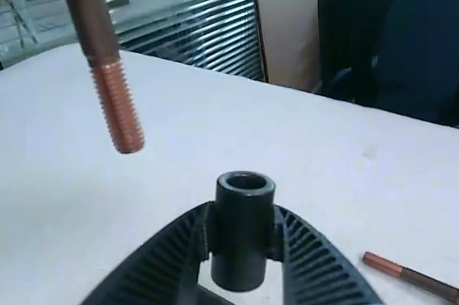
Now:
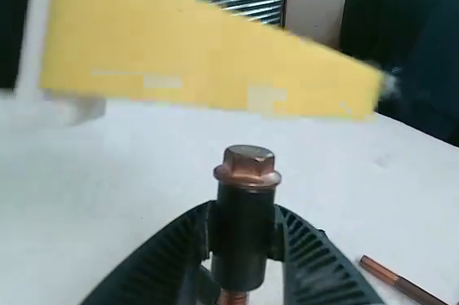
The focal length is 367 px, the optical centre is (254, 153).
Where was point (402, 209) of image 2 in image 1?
[398, 198]
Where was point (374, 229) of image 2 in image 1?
[372, 223]
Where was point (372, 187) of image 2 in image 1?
[365, 181]
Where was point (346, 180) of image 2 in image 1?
[338, 178]
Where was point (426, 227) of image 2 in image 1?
[425, 213]
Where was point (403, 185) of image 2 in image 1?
[396, 173]
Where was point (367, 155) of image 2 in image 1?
[355, 149]
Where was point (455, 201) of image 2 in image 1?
[450, 181]
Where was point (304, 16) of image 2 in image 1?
[278, 21]
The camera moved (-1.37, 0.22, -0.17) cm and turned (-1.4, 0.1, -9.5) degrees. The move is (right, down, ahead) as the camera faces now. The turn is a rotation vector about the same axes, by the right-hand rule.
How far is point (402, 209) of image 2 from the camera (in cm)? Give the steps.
In image 1: (398, 198)
Lens distortion: small
With the camera's turn undone = (398, 198) rotated by (1.4, -0.1, 9.5) degrees = (388, 212)
Parallax in x = 388 - 402 = -14 px
Pixels from centre = 388 - 254 = 134 px
Depth = (focal length * move right - pixels from centre * move ahead) / parallax = (367 * (-1.37) - 134 * (-0.17)) / (-14) = (-502.79 - (-22.78)) / (-14) = -480.01 / (-14) = 34.3 cm
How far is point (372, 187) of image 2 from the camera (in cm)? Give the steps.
In image 1: (365, 181)
Lens distortion: small
With the camera's turn undone = (365, 181) rotated by (1.4, -0.1, 9.5) degrees = (359, 190)
Parallax in x = 359 - 372 = -13 px
Pixels from centre = 359 - 254 = 105 px
Depth = (focal length * move right - pixels from centre * move ahead) / parallax = (367 * (-1.37) - 105 * (-0.17)) / (-13) = (-502.79 - (-17.85)) / (-13) = -484.94 / (-13) = 37.3 cm
